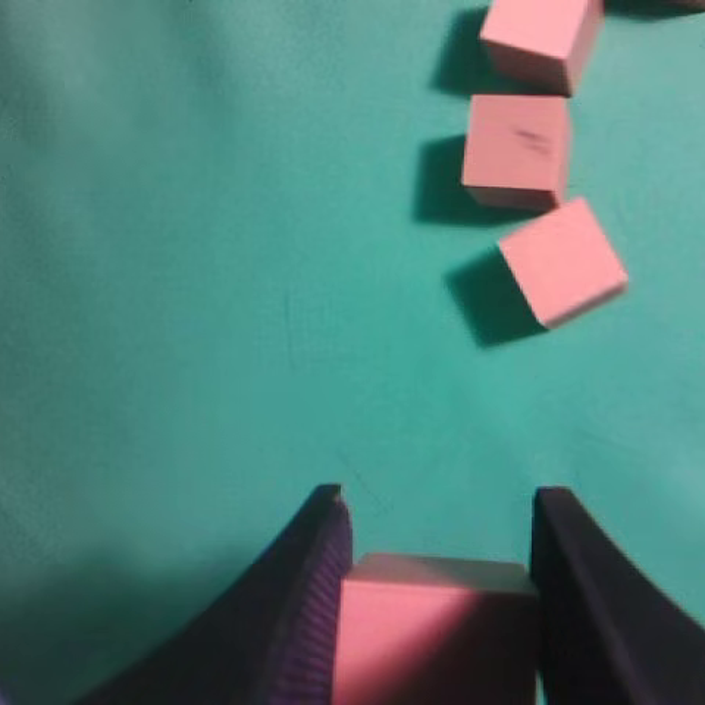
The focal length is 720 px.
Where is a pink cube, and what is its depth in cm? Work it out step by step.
Location: (566, 268)
Edges: (540, 218), (588, 309)
Apparent size = √((588 - 540)² + (309 - 218)²) = 103 px
Actual size ≈ 3.3 cm
Distance from the camera = focal length × actual size / apparent size = 720 × 3.3 / 103 = 23.1 cm
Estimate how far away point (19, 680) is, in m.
0.291
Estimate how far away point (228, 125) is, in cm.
29.4
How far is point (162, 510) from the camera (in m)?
0.284
